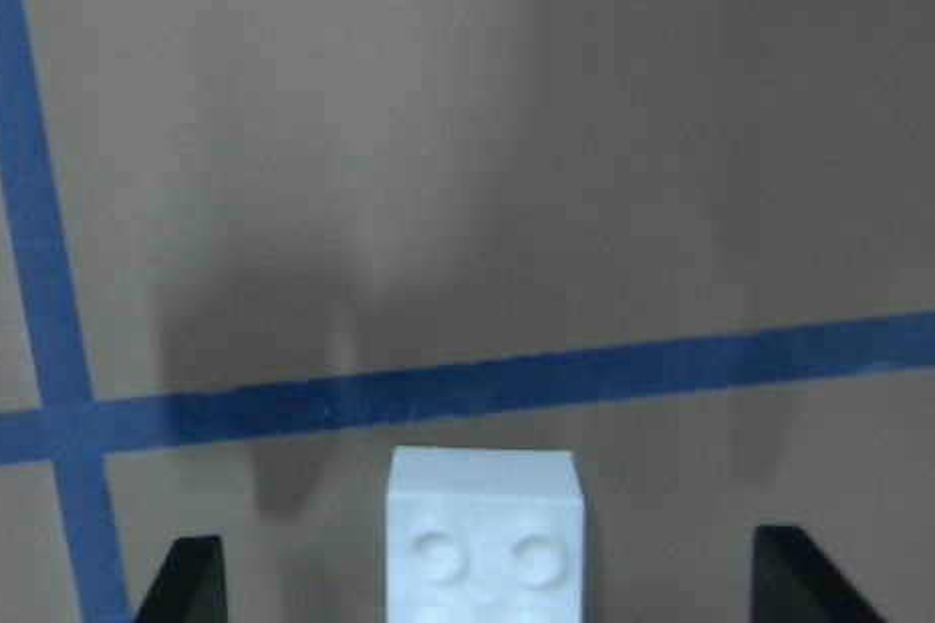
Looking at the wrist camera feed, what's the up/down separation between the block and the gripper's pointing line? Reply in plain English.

The block is 0.2 centimetres down.

